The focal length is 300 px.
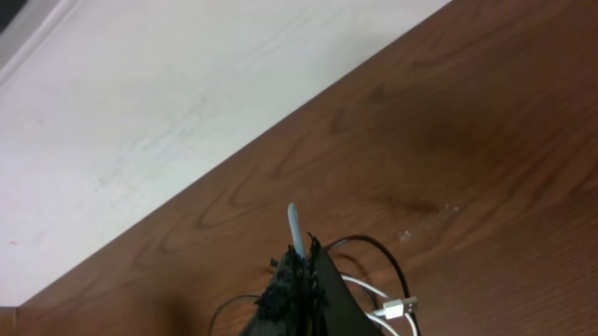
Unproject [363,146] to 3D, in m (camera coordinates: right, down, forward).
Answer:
(0.109, -0.033, 0.488)

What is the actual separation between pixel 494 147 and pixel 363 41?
10.64 inches

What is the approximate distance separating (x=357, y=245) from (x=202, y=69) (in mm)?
354

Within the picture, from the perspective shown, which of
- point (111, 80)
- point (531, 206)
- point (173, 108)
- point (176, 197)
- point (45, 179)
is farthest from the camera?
point (176, 197)

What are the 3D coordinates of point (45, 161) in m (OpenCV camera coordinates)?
(-0.427, -0.010, 0.510)

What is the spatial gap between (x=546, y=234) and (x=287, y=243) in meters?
0.34

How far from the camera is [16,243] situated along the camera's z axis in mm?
651

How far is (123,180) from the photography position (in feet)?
1.97

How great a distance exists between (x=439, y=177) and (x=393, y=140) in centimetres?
9.0

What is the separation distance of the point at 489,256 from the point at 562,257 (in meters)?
0.07

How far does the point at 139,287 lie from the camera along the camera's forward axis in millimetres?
633

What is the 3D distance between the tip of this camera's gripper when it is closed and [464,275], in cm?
33.9

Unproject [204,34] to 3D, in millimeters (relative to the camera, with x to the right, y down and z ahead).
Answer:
(-130, -188, 427)

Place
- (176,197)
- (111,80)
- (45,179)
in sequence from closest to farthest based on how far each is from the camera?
(111,80) → (45,179) → (176,197)

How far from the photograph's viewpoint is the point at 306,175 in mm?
524

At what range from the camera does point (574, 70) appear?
1.232 ft

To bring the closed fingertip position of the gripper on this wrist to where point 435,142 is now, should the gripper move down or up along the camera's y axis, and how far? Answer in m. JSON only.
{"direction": "up", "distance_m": 0.070}

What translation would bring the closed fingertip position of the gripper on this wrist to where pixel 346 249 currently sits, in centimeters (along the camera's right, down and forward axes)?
(7.3, 8.5, 34.3)

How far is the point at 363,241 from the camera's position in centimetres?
43.0

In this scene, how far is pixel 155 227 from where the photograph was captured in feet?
2.24

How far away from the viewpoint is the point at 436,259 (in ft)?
1.23

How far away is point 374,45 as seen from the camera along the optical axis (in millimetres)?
532

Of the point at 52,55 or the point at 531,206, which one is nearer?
the point at 531,206

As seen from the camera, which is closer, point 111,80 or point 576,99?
point 576,99

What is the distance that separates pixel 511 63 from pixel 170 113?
20.65 inches

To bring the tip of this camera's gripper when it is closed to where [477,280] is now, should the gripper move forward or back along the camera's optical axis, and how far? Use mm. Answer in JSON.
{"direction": "forward", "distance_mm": 250}

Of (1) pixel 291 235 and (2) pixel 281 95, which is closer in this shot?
(1) pixel 291 235
